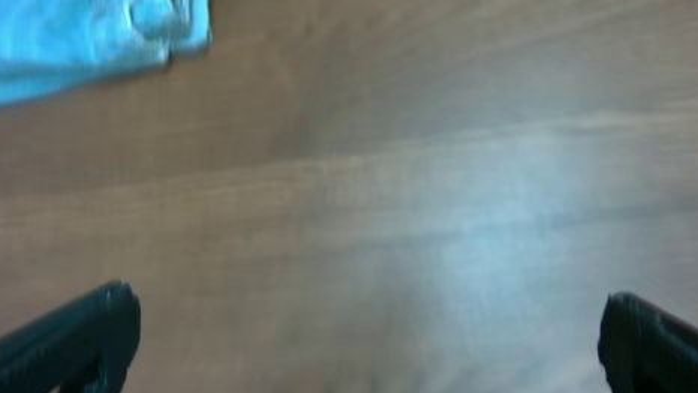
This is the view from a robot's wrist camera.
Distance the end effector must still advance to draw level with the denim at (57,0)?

14.0 in

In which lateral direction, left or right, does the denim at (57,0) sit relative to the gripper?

left

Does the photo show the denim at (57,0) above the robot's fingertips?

yes

